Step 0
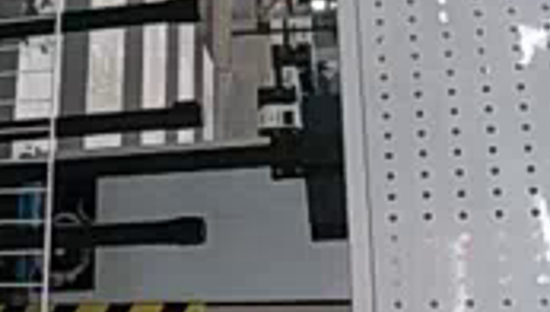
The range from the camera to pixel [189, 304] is 7.2 feet.
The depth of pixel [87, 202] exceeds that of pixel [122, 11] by 1.6 feet.
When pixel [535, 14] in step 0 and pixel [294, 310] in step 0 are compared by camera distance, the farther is pixel [294, 310] in step 0.
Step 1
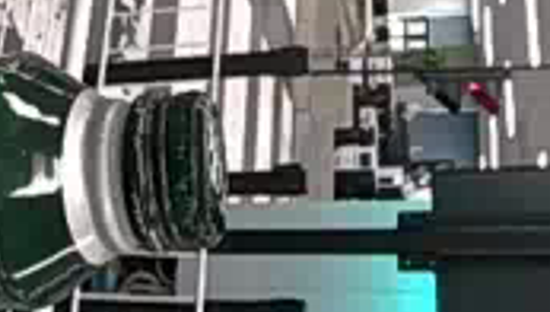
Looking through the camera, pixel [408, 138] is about 30.6 feet away.
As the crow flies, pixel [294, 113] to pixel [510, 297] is 17.4 feet.
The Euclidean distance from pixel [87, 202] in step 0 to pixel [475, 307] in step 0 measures 6.8 feet.
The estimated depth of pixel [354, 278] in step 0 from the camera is 1.7 feet.
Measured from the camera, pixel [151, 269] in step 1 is 7.4 feet away.
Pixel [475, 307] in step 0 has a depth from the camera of 1.7 feet.
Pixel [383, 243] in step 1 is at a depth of 4.2 feet.
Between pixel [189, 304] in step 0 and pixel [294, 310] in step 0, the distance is 1.1 feet.
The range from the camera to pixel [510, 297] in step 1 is 4.3 feet.
